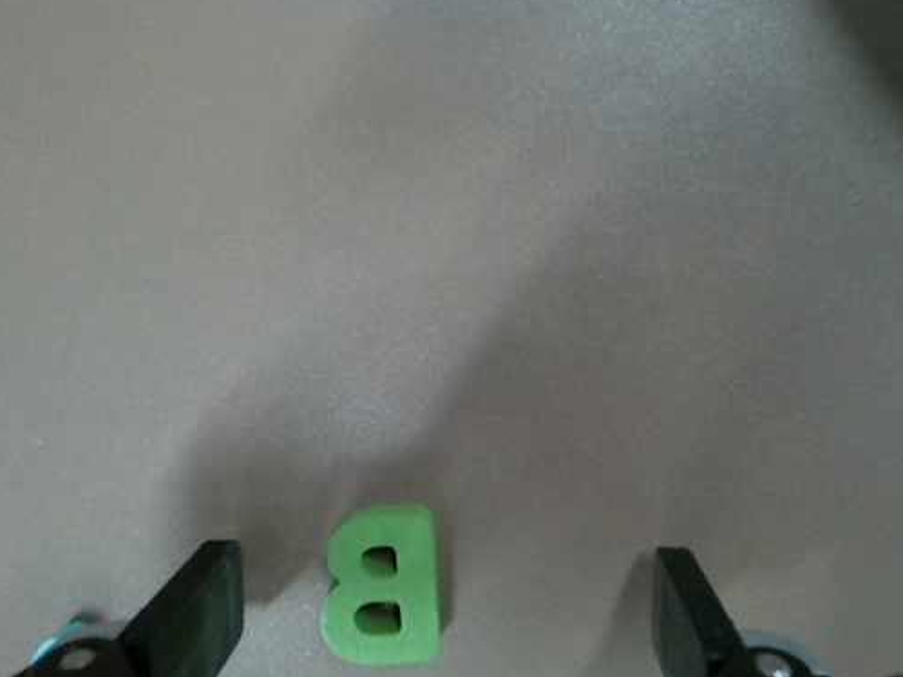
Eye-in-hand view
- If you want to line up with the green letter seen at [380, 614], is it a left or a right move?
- left
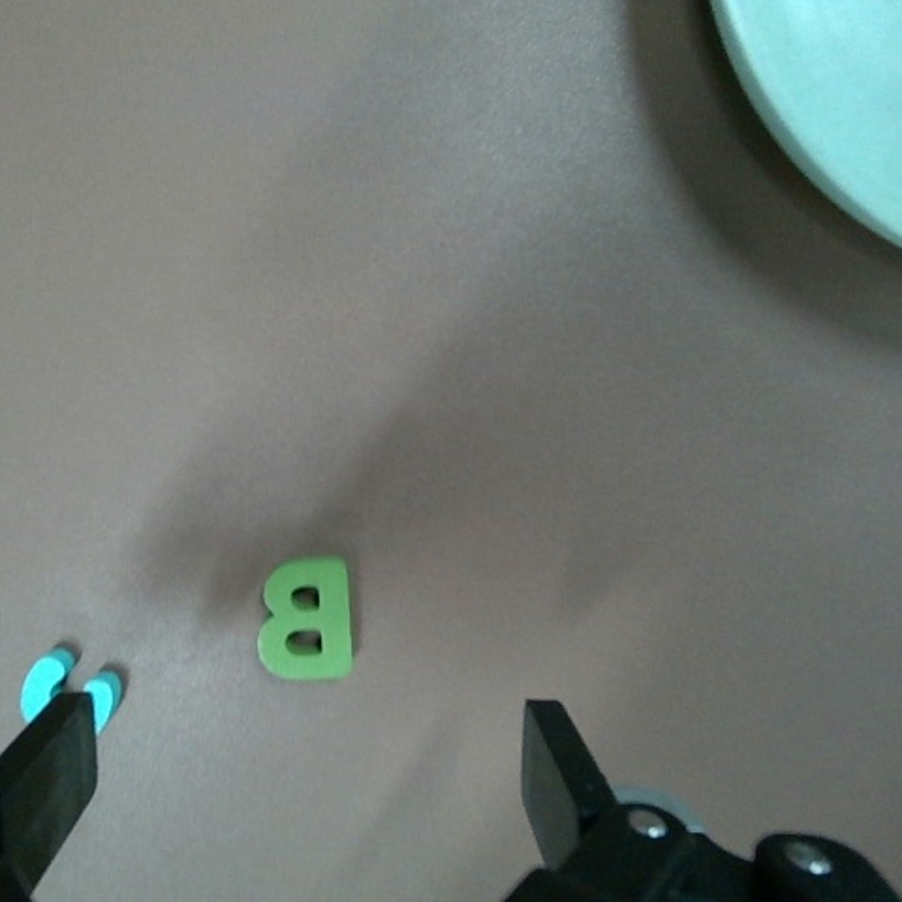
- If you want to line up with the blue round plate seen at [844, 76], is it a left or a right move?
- right
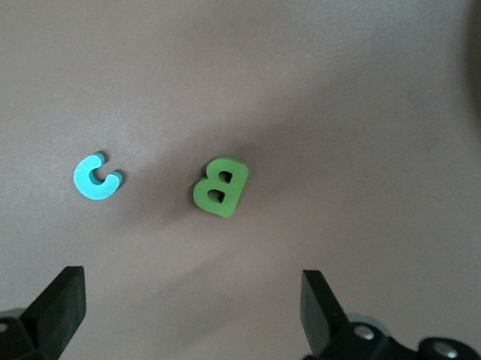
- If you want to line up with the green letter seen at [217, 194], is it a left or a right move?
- right
